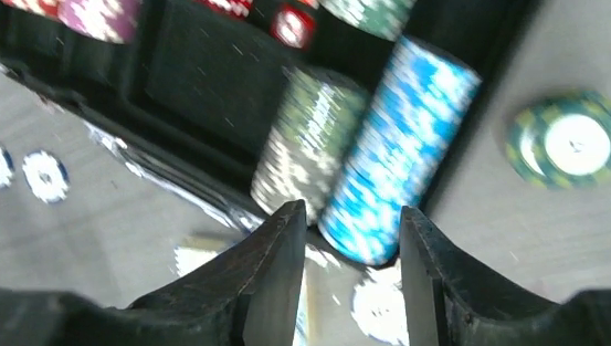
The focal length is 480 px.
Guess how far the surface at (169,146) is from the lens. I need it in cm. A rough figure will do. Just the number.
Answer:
29
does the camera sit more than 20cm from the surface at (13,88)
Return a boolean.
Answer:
true
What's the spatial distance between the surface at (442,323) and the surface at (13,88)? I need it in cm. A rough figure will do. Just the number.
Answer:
39
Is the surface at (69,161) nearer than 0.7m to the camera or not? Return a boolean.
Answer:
true
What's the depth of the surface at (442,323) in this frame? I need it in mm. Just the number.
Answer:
75
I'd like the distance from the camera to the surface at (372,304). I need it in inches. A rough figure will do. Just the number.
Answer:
12
